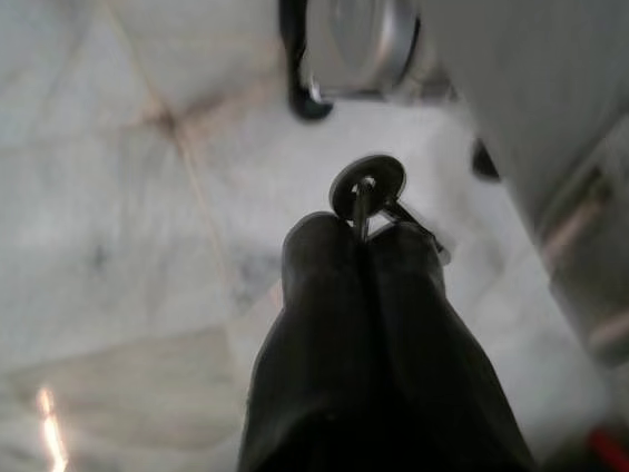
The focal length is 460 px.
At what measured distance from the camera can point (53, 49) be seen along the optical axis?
53.1 centimetres

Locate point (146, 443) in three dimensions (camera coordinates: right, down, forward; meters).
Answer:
(-0.321, 0.397, 0.872)

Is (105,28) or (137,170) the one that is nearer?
(105,28)

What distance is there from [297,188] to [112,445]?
2.081ft

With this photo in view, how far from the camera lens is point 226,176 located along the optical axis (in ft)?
2.05

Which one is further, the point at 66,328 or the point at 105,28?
the point at 66,328

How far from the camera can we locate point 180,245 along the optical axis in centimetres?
66.9

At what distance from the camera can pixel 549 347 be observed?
842 mm

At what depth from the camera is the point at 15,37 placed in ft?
1.71

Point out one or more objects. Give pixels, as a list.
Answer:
- small round dark disc [367, 180]

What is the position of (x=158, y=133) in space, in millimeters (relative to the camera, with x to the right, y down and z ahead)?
(-204, -135, 590)

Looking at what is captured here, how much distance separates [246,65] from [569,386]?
2.820 feet

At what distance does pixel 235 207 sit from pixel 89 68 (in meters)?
0.25

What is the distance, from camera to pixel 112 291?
69.6 cm

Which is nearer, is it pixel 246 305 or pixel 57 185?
pixel 57 185

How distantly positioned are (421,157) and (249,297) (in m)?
0.34

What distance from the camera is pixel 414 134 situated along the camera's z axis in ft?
2.02

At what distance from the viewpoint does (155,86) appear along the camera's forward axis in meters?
0.56
